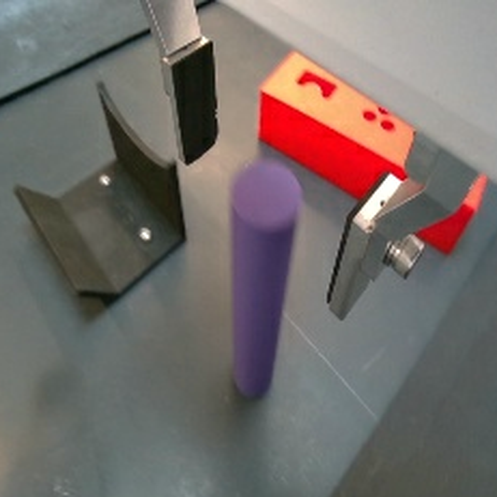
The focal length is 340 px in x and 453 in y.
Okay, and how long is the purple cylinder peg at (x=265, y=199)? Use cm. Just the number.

14.1

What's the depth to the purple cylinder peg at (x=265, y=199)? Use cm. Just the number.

15.0

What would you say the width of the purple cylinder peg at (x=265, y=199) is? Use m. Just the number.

0.027

